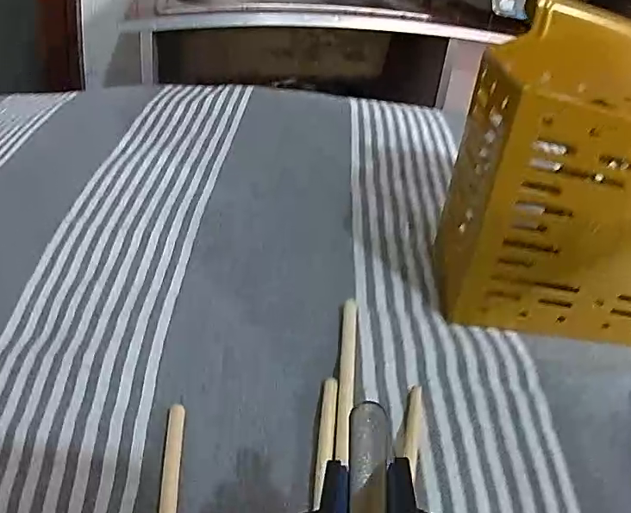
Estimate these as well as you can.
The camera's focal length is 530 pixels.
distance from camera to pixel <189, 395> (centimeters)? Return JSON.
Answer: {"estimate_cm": 21.6}
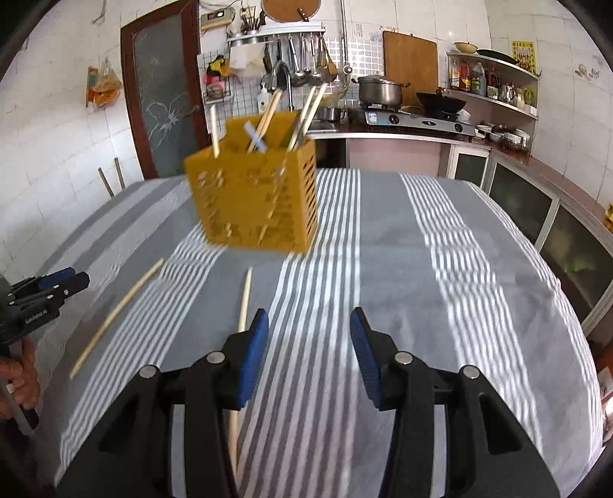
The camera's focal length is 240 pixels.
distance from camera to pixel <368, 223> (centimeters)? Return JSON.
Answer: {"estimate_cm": 33.8}
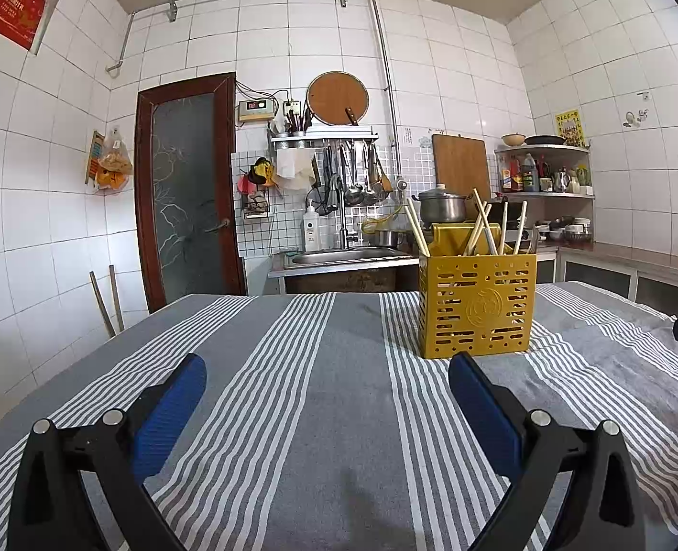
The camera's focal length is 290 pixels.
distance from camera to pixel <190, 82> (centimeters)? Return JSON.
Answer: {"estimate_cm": 135.4}
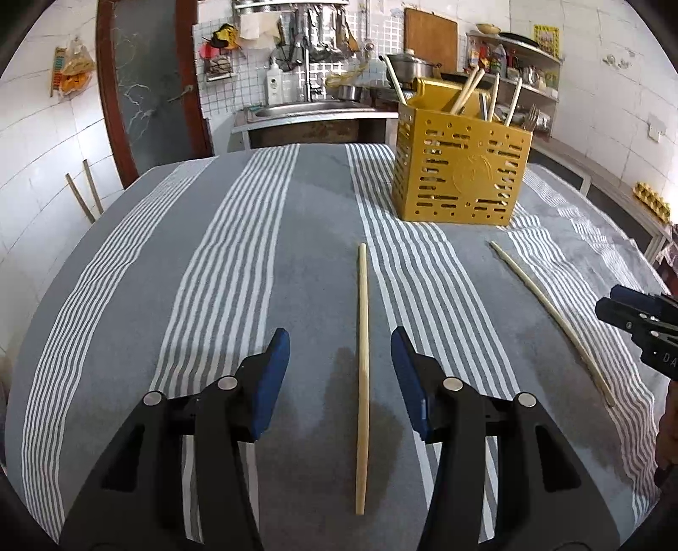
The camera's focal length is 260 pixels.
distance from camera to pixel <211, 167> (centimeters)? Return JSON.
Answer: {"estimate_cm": 42.7}
